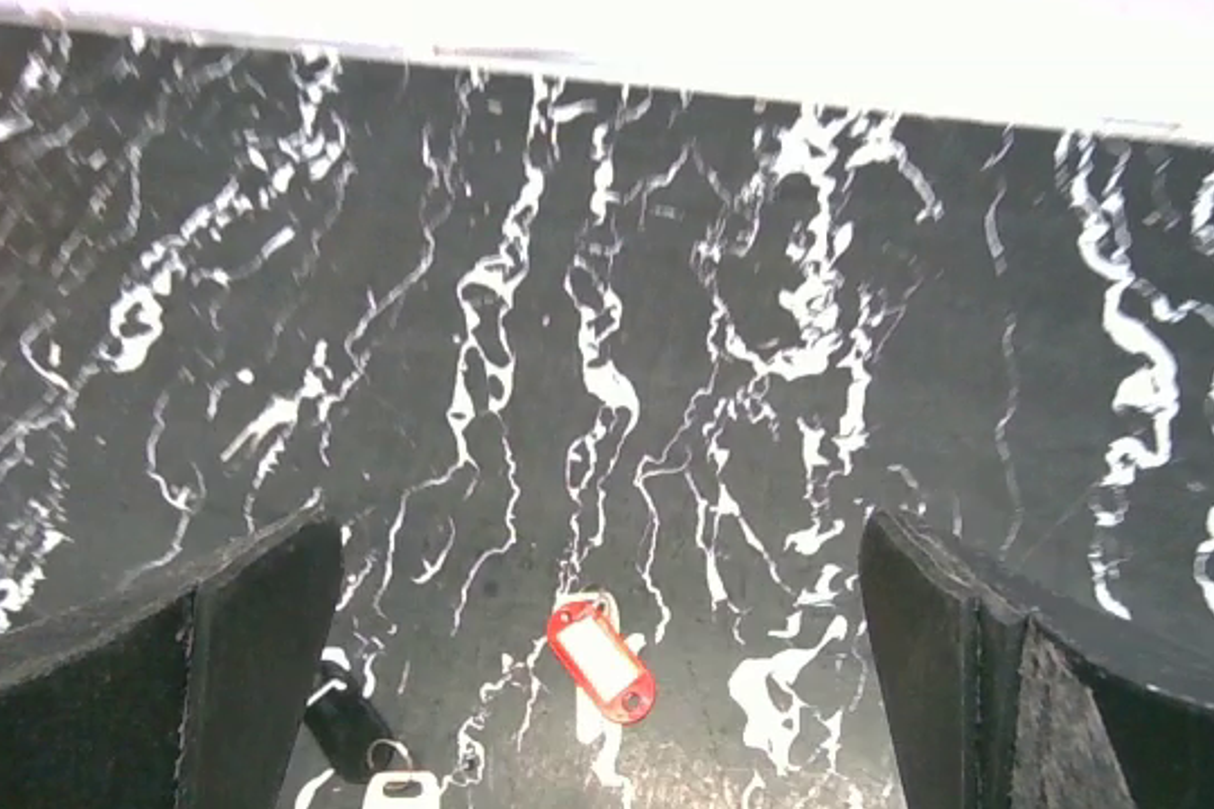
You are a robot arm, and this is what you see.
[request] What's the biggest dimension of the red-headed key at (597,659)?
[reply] About 4.9 centimeters.
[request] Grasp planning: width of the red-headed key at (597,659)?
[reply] Best guess: 2.1 centimeters.
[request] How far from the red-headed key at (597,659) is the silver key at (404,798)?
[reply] Looks like 8.1 centimeters.
